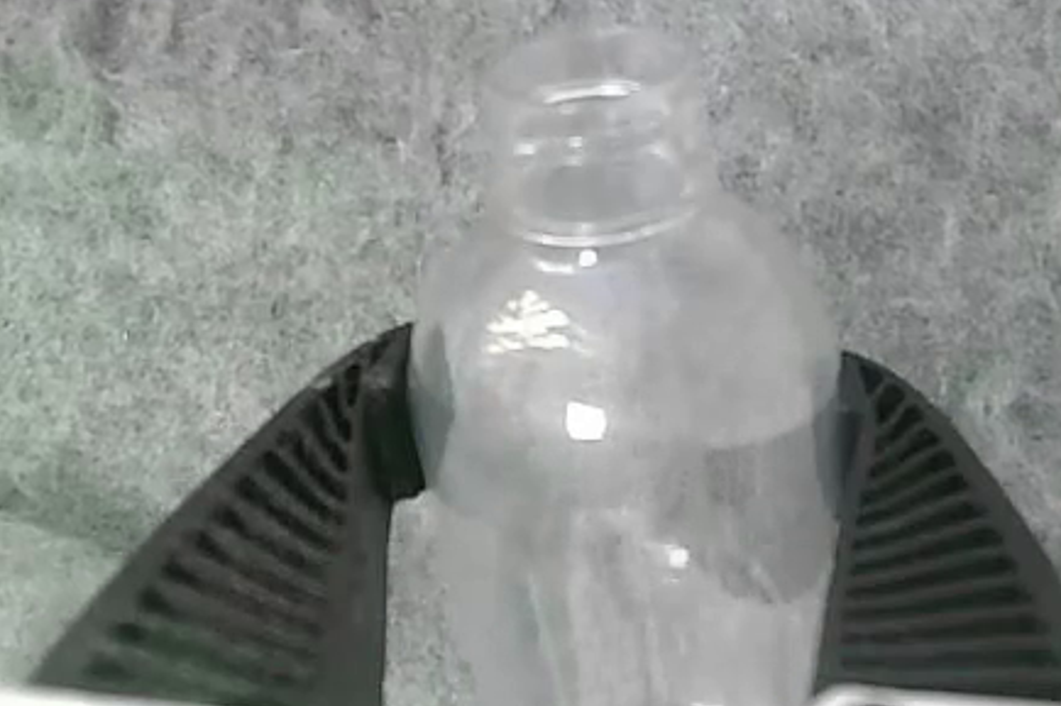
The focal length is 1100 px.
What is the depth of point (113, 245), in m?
0.196
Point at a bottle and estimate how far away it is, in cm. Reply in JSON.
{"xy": [573, 443], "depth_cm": 12.1}
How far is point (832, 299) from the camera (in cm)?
20.1
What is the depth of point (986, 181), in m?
0.206
